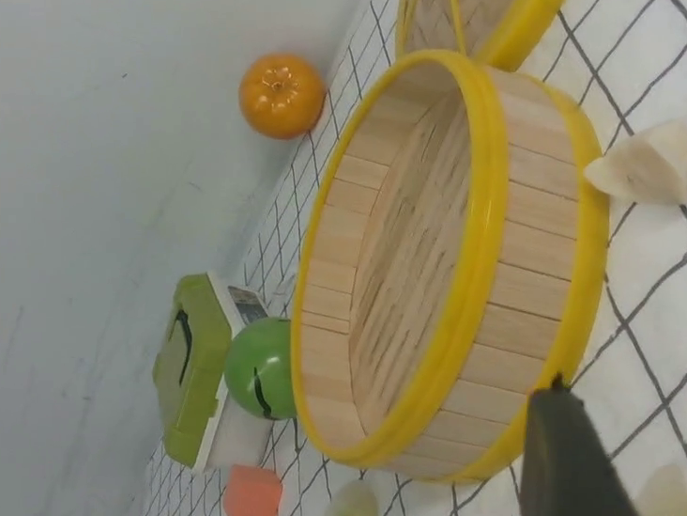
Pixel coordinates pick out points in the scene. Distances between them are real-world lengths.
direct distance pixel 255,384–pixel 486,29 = 29 centimetres
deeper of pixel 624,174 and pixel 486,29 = pixel 486,29
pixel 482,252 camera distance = 35 centimetres
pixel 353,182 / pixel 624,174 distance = 22 centimetres
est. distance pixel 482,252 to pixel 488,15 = 18 centimetres
